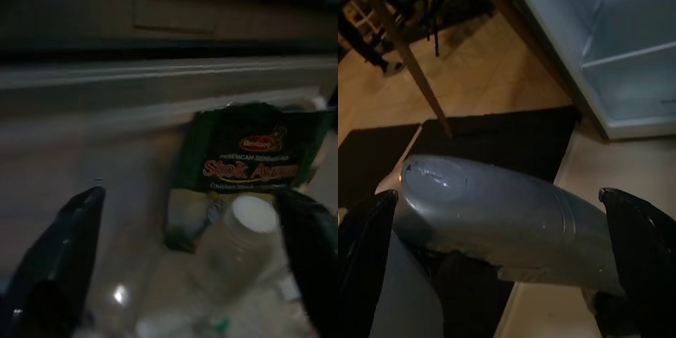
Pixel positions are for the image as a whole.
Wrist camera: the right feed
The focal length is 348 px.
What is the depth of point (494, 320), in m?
0.856
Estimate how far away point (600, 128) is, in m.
0.941
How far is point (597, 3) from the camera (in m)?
0.911
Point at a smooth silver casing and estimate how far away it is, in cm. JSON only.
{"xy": [497, 216], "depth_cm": 28.9}
